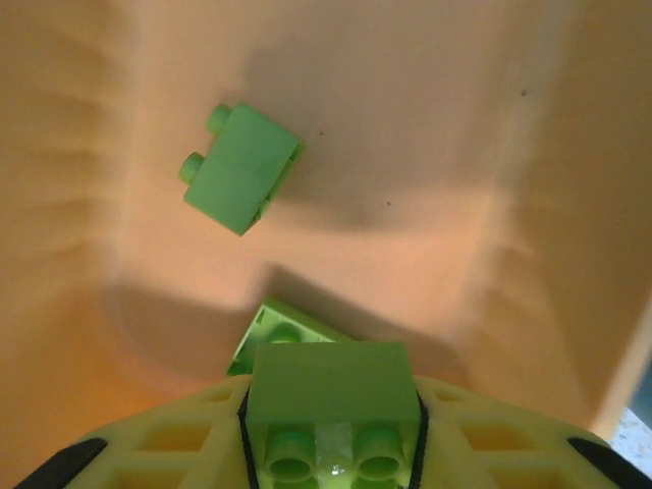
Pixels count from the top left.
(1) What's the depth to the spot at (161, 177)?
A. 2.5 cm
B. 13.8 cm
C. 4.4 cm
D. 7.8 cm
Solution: B. 13.8 cm
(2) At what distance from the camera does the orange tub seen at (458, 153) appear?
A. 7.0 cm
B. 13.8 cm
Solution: B. 13.8 cm
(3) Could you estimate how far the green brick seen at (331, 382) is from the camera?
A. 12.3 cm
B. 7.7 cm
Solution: B. 7.7 cm
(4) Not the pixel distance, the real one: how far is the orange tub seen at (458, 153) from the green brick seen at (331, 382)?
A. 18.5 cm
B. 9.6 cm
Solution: B. 9.6 cm
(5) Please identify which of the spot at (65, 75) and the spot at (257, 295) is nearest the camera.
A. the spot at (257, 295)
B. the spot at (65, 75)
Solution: B. the spot at (65, 75)
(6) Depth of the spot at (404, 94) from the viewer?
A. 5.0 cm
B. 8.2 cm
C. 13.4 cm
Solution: C. 13.4 cm
